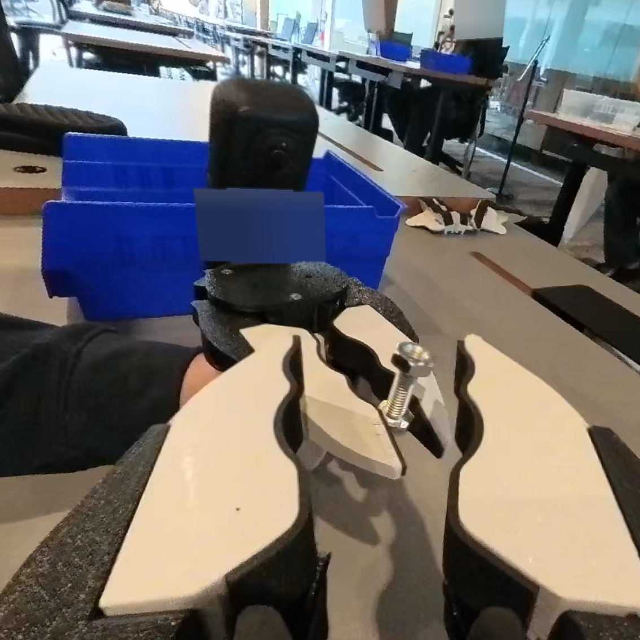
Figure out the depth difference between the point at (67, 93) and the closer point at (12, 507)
~924 millimetres
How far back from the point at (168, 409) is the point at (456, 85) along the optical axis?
~2893 millimetres
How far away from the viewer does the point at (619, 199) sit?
~2036 millimetres
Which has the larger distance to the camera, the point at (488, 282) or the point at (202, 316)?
The point at (488, 282)
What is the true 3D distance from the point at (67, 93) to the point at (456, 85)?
~2693 millimetres
